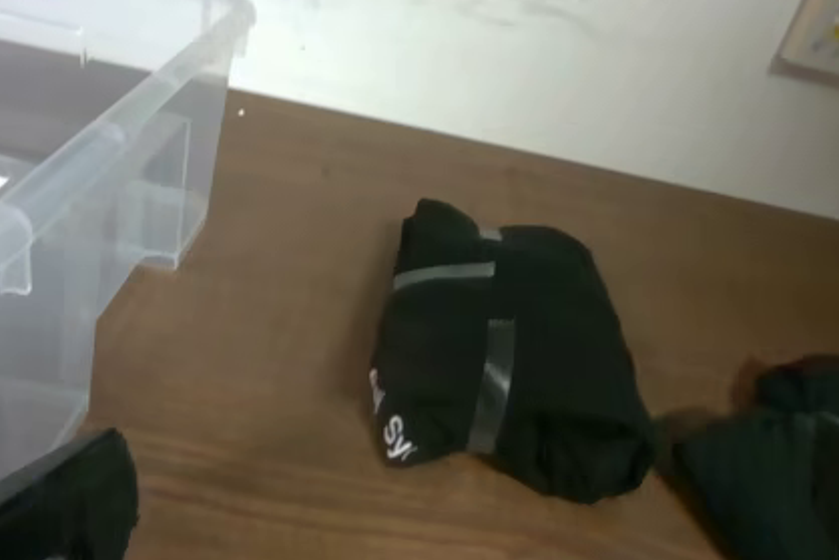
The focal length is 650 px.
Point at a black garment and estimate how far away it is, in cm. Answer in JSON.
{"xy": [567, 436], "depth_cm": 28.6}
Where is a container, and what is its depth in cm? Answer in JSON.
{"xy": [19, 65], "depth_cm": 39.3}
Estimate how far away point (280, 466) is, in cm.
27.7
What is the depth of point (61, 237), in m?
0.21
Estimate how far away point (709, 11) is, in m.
0.56
